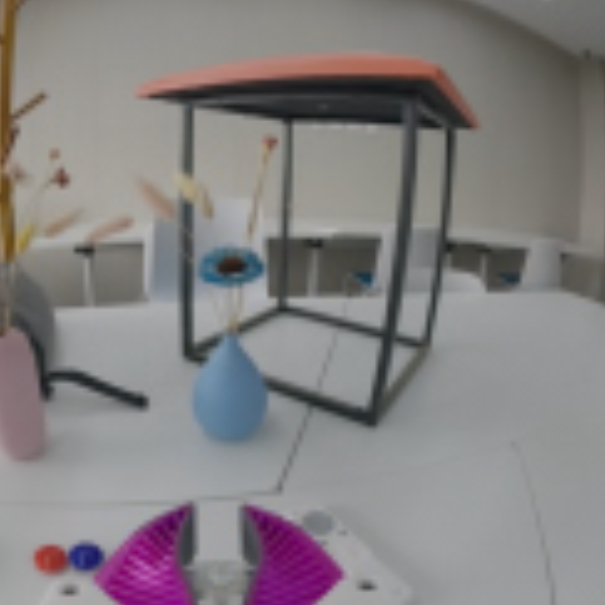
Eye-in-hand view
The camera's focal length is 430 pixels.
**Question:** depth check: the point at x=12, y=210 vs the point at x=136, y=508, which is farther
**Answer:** The point at x=12, y=210 sits farther back.

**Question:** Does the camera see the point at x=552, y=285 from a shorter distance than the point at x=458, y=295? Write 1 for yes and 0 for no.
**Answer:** 0

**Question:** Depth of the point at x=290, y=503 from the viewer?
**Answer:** Close to 41.0 cm.

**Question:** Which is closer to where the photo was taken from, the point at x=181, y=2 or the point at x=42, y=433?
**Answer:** The point at x=42, y=433 is the nearer one.

